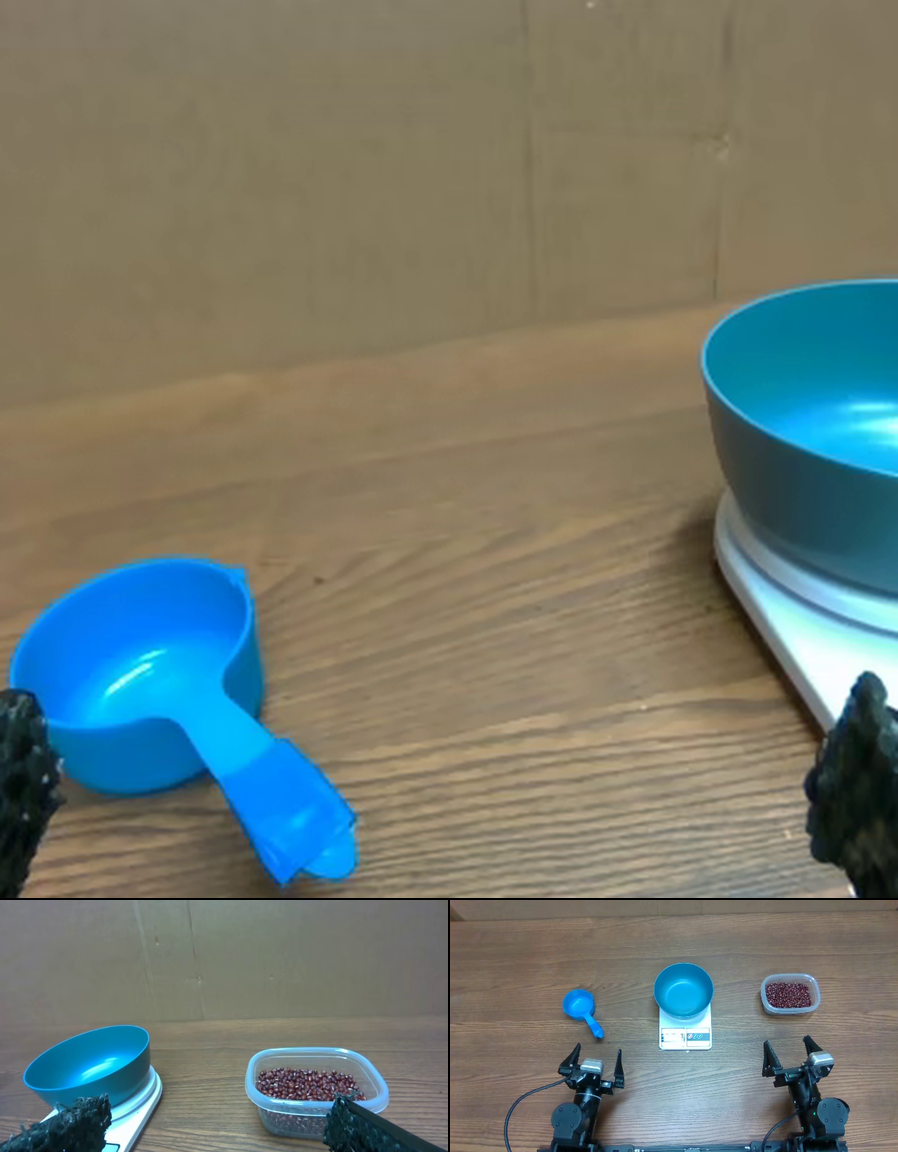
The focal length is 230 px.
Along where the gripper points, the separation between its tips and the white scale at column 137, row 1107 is 17.5 cm.
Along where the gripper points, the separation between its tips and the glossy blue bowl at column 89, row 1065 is 25.3 cm.
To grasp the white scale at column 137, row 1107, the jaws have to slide left.
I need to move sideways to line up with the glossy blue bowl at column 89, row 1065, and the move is 23.2 cm left.
